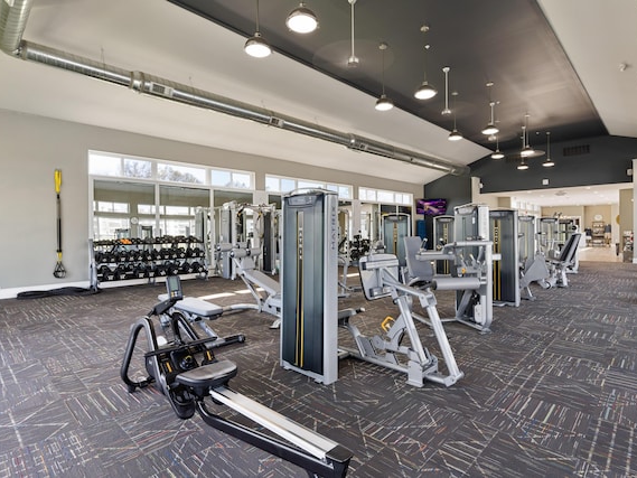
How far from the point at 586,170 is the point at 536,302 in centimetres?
969

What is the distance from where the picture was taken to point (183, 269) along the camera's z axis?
28.4 ft

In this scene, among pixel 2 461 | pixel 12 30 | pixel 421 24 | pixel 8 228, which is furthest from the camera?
pixel 8 228

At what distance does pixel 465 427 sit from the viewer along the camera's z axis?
2.21 m

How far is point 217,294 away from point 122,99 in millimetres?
4282

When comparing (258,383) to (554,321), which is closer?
(258,383)

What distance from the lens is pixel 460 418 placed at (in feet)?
7.62

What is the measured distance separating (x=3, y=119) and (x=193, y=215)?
410 cm

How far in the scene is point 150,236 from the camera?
8.65 metres

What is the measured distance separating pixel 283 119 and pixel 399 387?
21.0 ft

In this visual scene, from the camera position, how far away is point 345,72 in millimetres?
6970

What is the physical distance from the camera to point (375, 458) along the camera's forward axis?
1936 millimetres

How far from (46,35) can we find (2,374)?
186 inches

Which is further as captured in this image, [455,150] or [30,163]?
[455,150]

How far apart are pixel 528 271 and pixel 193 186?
801cm

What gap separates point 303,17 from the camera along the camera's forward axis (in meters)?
3.66

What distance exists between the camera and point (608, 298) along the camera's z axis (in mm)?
6135

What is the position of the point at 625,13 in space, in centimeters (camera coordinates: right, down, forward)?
(410, -300, 455)

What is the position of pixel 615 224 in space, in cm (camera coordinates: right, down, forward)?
(1819, -89, 2090)

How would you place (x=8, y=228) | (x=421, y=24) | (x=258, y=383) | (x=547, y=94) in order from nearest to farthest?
(x=258, y=383)
(x=421, y=24)
(x=8, y=228)
(x=547, y=94)

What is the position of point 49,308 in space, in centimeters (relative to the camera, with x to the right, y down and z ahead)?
(-433, 112, 582)

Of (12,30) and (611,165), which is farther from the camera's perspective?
(611,165)

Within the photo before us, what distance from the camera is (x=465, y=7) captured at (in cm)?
482
